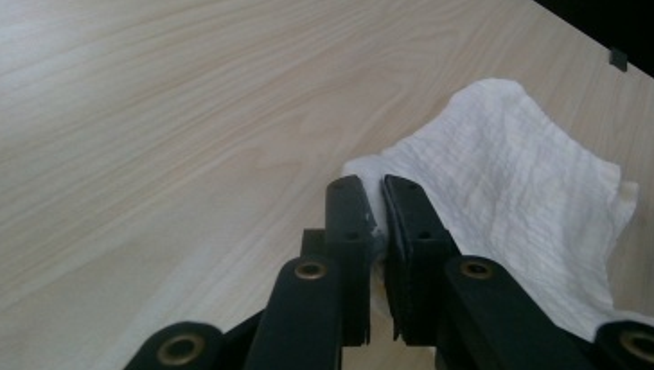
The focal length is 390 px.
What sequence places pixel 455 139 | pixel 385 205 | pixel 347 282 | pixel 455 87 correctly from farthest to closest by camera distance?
pixel 455 87
pixel 455 139
pixel 385 205
pixel 347 282

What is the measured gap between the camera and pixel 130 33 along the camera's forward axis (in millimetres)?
232

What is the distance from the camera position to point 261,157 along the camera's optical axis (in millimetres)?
210

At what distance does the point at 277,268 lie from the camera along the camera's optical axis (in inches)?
6.96

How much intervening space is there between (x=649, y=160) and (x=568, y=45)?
162 mm

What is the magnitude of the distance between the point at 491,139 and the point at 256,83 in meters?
0.158

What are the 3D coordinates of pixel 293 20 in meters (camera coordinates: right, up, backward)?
(-0.025, 0.123, -0.291)

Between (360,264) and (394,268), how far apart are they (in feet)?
0.039

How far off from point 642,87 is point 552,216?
0.319 metres

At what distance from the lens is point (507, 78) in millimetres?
340

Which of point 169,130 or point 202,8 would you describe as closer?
point 169,130

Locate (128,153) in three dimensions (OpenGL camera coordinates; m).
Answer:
(-0.095, 0.015, -0.187)

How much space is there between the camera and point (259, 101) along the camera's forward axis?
233 millimetres

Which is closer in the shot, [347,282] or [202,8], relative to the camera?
[347,282]

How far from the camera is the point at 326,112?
245 mm

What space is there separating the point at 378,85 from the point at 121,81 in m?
0.162

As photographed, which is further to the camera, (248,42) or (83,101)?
(248,42)

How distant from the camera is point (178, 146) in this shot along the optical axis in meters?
0.198

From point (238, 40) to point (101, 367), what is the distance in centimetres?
20.2

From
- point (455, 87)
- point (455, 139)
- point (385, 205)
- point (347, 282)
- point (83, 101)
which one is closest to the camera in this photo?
point (347, 282)

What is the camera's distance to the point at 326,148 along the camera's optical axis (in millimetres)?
227

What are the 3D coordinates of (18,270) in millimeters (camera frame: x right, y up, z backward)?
(-114, -32, -146)

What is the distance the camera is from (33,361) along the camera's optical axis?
132mm
